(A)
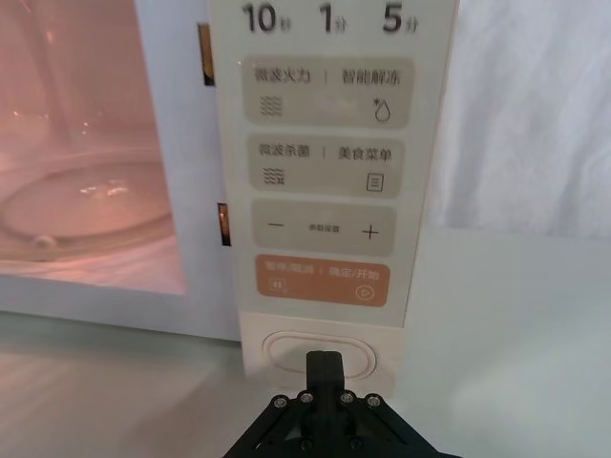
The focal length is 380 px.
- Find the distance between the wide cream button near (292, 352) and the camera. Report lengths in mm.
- 189 millimetres
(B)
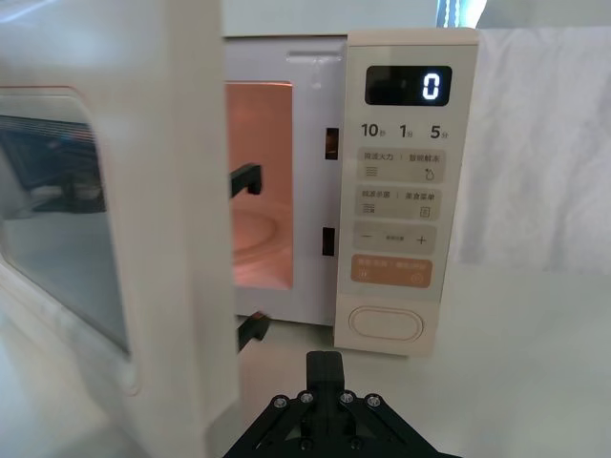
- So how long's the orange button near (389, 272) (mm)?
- 57 millimetres
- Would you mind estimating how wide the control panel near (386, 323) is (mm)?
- 76 millimetres
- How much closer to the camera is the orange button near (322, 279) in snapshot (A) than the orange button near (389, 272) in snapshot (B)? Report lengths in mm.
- 114 millimetres
